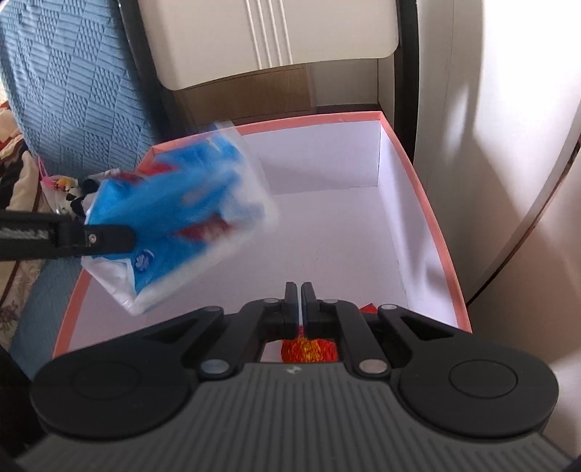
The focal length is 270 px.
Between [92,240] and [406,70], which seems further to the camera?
[406,70]

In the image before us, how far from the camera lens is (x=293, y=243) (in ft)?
1.107

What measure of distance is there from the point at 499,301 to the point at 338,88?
1.207 meters

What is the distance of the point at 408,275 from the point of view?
26.0 cm

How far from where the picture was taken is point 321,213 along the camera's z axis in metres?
0.360

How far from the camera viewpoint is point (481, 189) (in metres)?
0.339

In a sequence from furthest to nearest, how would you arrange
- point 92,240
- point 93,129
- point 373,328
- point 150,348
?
point 93,129 > point 92,240 > point 373,328 > point 150,348

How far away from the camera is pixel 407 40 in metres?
0.242

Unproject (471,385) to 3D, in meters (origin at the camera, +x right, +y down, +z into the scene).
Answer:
(0.039, 0.036, 0.041)

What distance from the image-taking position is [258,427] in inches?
1.47

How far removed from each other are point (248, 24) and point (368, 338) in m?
0.319

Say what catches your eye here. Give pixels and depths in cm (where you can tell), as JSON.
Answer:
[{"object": "blurred blue tissue pack", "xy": [181, 224]}, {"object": "pink-rimmed box", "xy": [410, 174], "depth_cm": 22.3}]

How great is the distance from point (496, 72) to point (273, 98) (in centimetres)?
65.8

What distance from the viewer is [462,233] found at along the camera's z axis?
1.342 feet

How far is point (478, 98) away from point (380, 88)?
38.41 inches

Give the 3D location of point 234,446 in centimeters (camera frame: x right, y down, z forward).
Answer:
(-1.0, 3.8, 3.2)

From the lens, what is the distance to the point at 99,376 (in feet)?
0.135

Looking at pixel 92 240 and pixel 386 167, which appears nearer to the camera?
pixel 92 240
